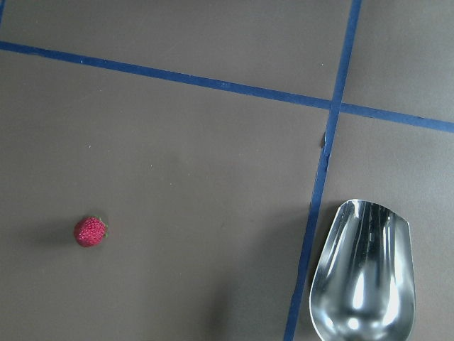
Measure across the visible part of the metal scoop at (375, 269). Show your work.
Physical size: about 9.6 cm
Endpoints: (316, 269), (413, 269)
Size in pixels = 413 - 316 = 97 px
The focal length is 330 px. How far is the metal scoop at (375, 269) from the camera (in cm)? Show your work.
Depth = focal length * physical size / size in pixels = 330 * 9.6 / 97 = 32.7 cm
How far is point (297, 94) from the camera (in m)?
0.357
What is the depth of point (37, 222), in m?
0.372
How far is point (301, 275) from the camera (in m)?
0.351
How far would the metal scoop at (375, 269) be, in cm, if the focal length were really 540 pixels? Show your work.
Depth = focal length * physical size / size in pixels = 540 * 9.6 / 97 = 53.4 cm
